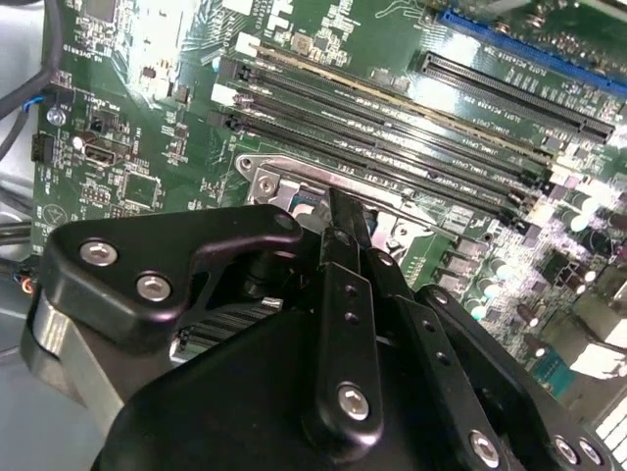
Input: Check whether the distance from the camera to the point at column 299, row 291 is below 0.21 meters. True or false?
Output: true
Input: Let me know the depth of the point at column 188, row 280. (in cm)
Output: 7.6 centimeters
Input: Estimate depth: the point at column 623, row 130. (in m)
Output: 0.177 meters
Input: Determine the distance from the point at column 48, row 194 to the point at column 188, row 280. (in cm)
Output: 16.1 centimeters
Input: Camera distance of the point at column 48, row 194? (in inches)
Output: 7.6 inches
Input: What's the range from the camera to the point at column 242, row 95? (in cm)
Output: 15.9 centimeters
